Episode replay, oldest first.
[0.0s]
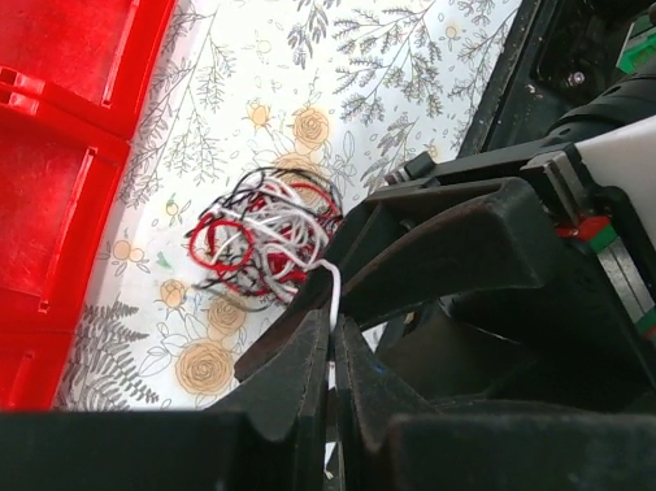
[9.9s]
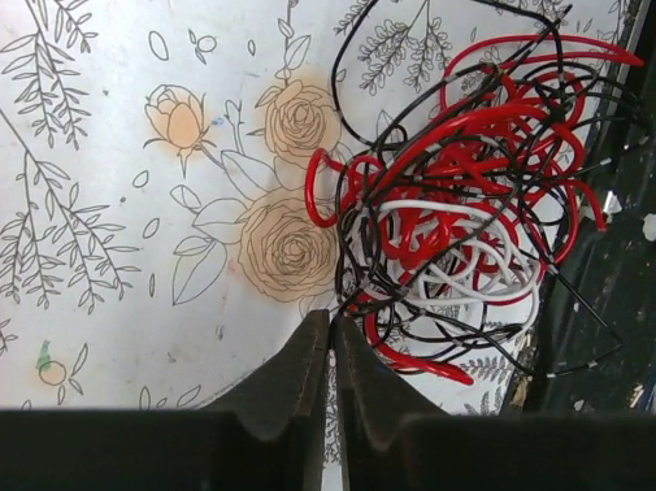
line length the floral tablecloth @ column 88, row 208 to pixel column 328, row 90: 0.08 meters
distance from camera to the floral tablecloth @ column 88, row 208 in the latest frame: 0.16 meters
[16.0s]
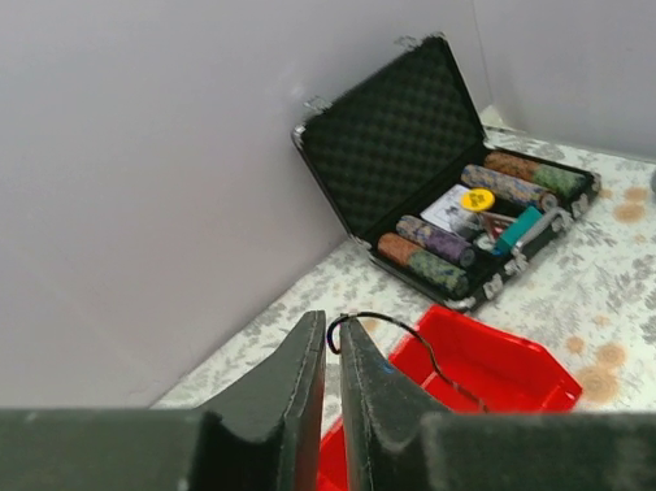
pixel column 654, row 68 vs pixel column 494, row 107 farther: Pixel column 494, row 107
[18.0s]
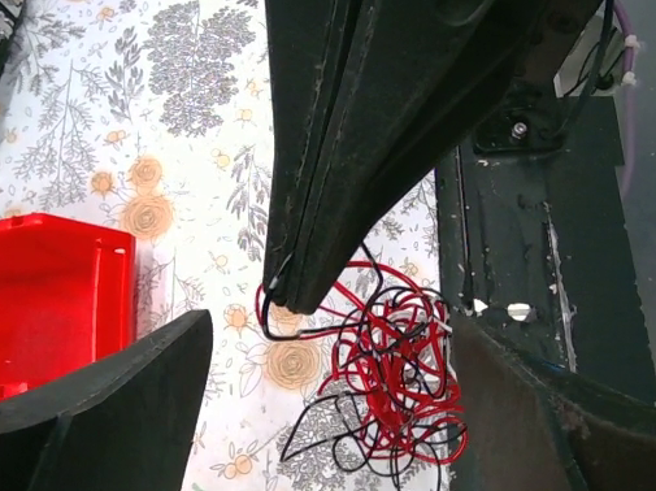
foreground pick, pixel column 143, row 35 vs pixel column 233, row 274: Pixel column 233, row 274
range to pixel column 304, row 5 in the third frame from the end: 0.16 meters
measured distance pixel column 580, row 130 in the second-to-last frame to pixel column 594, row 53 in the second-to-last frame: 0.14 meters
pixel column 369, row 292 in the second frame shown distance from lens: 0.18 meters
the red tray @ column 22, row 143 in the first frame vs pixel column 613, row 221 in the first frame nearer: Pixel column 613, row 221 in the first frame
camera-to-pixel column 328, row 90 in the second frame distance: 0.17 meters
